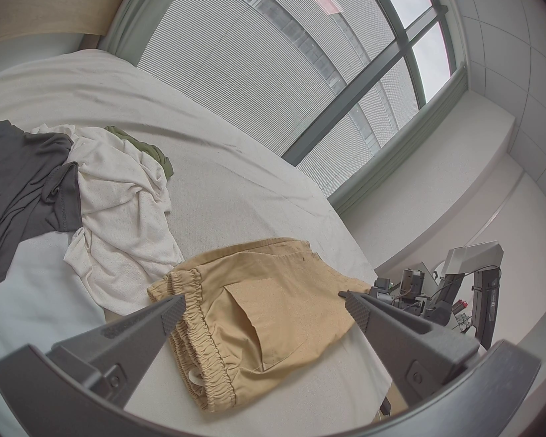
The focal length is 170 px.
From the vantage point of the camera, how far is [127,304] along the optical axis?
0.438 ft

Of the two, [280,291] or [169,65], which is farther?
[169,65]

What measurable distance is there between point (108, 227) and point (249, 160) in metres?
0.62

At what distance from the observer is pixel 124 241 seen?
15.1cm

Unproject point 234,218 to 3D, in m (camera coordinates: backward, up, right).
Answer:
(-0.379, -0.001, -0.086)

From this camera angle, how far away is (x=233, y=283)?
220 millimetres

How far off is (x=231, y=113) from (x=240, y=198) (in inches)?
36.40

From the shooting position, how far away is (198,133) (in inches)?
20.62

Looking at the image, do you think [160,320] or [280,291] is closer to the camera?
[160,320]

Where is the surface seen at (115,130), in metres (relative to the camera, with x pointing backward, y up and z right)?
(-0.242, 0.180, -0.323)

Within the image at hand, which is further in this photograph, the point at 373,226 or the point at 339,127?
the point at 373,226

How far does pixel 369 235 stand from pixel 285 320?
1986 mm

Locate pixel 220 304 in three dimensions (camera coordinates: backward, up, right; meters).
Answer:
(-0.185, -0.102, -0.060)

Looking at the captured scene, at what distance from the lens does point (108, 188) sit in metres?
0.15

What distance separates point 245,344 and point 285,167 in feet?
3.61

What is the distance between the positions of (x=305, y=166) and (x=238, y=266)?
1444 mm

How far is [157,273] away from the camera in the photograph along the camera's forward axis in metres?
0.17

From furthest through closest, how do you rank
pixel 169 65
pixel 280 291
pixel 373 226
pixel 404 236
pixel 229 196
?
1. pixel 373 226
2. pixel 404 236
3. pixel 169 65
4. pixel 229 196
5. pixel 280 291

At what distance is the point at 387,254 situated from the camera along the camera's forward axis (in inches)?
67.21

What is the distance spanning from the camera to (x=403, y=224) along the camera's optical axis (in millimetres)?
1649

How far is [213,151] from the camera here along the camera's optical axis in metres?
0.51

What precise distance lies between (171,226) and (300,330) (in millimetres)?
255

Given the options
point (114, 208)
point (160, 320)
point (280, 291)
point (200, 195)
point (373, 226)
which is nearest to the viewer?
point (160, 320)
